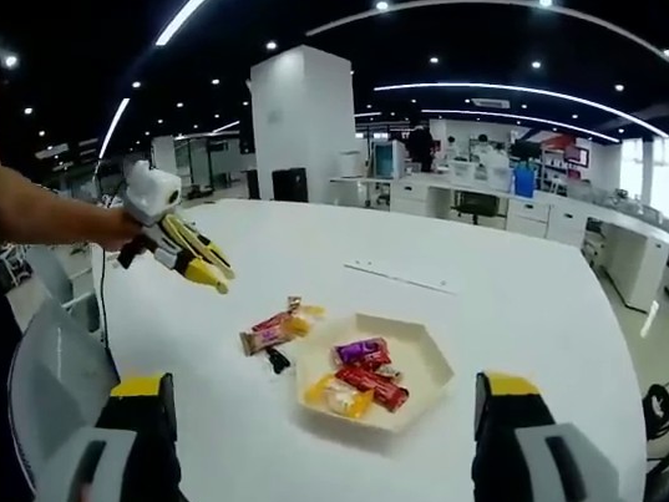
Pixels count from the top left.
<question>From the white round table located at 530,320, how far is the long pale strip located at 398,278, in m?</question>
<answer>Roughly 0.320 m</answer>
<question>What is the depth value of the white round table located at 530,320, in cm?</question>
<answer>Roughly 39.7 cm</answer>
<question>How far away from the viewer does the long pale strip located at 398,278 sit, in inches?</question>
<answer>Roughly 23.6 in</answer>
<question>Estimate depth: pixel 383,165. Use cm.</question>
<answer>Roughly 253.7 cm</answer>
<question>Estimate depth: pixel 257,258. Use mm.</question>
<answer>Roughly 766 mm</answer>
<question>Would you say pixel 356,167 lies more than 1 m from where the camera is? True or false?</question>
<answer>True</answer>
